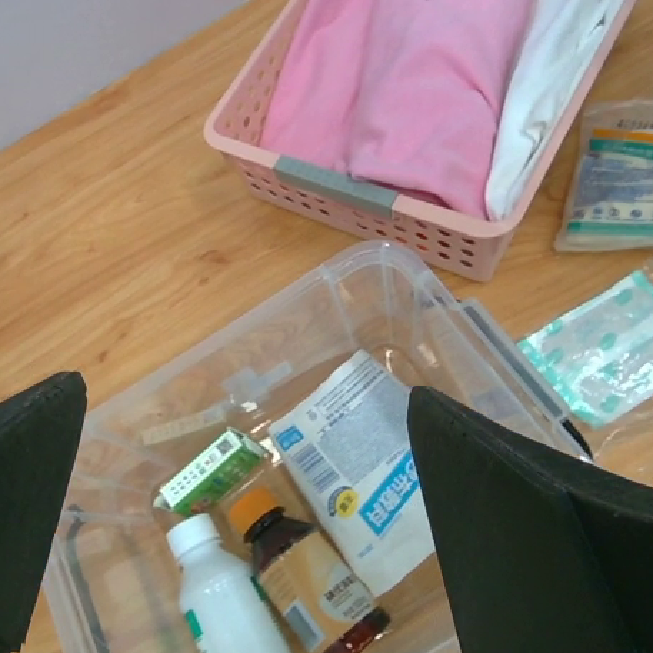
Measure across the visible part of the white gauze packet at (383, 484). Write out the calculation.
Real span ≈ 11.3 cm
Edge pixels: (318, 387), (431, 554)
Span in pixels = √((431 - 318)² + (554 - 387)²) = 202 px
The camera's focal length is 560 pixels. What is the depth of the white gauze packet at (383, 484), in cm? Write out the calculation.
Distance = focal length · real span / span in pixels = 560 · 11.3 / 202 = 31.3 cm
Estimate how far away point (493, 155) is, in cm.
32.4
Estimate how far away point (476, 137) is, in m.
0.32
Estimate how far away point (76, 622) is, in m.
0.24
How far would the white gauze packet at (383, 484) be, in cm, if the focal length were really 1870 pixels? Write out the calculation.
Distance = focal length · real span / span in pixels = 1870 · 11.3 / 202 = 104.6 cm
